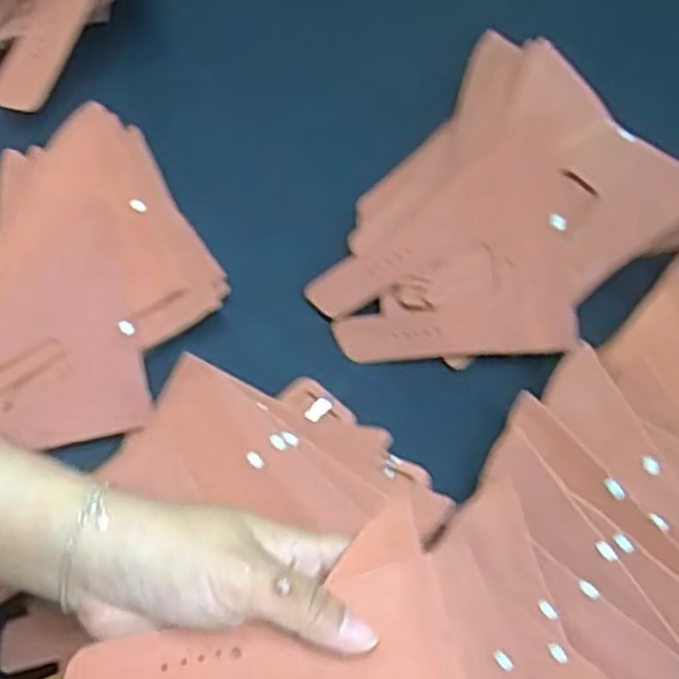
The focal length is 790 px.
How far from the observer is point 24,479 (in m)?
0.304

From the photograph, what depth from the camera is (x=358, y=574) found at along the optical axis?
12.33 inches

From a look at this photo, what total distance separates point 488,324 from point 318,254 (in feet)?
0.409

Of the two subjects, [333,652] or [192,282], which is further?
[192,282]

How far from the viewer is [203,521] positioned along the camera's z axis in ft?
0.983

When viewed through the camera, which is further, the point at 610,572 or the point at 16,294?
the point at 16,294

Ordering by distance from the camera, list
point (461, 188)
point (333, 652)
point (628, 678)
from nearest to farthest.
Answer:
point (333, 652) → point (628, 678) → point (461, 188)

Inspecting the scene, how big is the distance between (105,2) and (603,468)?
1.462 feet

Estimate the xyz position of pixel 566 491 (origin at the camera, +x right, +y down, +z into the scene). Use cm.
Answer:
(12.8, 8.6, 44.6)

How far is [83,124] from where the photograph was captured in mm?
566

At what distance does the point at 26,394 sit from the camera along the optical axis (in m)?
0.514

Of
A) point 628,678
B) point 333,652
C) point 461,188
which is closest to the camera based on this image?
point 333,652

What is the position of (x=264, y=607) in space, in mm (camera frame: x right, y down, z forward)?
(-27, 99, 290)

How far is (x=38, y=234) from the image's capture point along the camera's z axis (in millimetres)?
538

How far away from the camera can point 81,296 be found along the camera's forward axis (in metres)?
0.523

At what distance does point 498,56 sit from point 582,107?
2.94 inches

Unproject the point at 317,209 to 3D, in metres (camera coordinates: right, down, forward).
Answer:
(-0.015, -0.090, 0.553)

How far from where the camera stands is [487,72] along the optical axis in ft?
1.789

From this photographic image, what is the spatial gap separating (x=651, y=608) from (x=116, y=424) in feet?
1.103

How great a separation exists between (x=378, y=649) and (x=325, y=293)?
0.271 meters

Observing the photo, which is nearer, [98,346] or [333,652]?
[333,652]

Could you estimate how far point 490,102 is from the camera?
20.63 inches

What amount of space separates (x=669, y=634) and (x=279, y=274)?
0.321 metres
